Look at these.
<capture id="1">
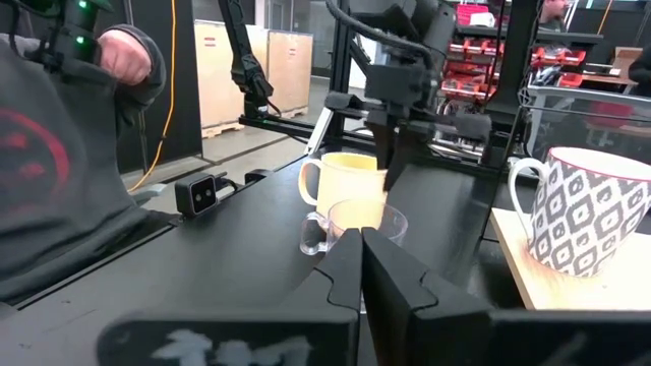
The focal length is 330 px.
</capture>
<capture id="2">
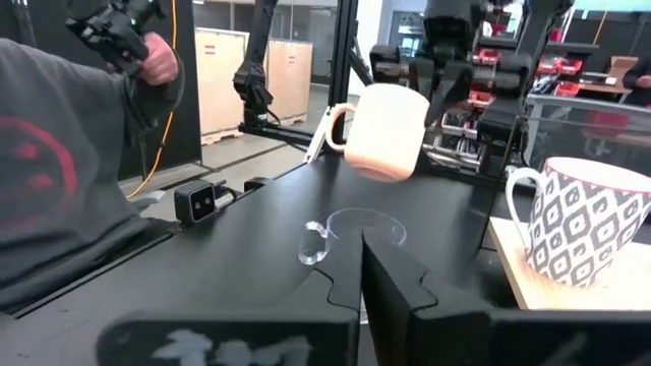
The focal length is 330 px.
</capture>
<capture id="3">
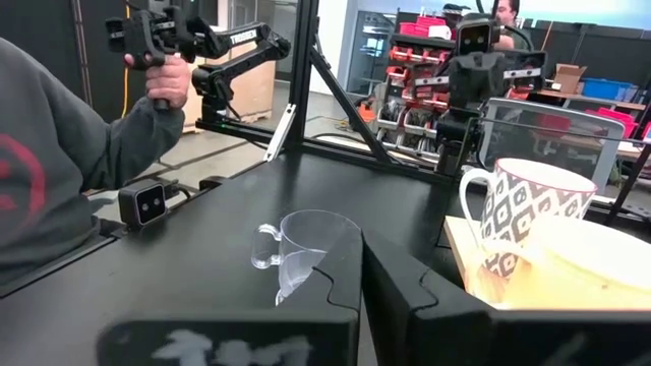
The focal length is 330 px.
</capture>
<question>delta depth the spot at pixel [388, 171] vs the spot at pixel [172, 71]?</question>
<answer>My estimate is 165 mm.</answer>
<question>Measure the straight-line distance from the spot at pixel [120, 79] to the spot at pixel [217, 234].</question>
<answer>It's about 2323 mm.</answer>
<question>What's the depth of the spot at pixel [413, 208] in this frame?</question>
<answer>I'd estimate 564 mm.</answer>
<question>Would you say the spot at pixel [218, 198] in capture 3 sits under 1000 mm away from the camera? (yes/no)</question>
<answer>yes</answer>
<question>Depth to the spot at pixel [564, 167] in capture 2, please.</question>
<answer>Its depth is about 295 mm.</answer>
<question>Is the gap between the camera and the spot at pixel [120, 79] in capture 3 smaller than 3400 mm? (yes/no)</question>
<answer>yes</answer>
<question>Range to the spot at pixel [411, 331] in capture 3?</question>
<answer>Its depth is about 59 mm.</answer>
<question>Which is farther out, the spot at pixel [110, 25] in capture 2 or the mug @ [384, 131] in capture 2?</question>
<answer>I'd go with the spot at pixel [110, 25] in capture 2.</answer>
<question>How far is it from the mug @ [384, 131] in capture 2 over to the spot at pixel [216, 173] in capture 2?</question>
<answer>Around 2466 mm, point to point.</answer>
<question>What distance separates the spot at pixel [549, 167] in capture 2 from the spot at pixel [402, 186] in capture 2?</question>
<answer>Approximately 337 mm.</answer>
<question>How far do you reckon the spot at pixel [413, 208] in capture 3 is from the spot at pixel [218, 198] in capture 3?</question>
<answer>The distance is about 318 mm.</answer>
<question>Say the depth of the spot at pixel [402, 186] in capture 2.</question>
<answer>Around 625 mm.</answer>
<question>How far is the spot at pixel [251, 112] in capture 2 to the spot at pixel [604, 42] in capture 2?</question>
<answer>I get 3999 mm.</answer>
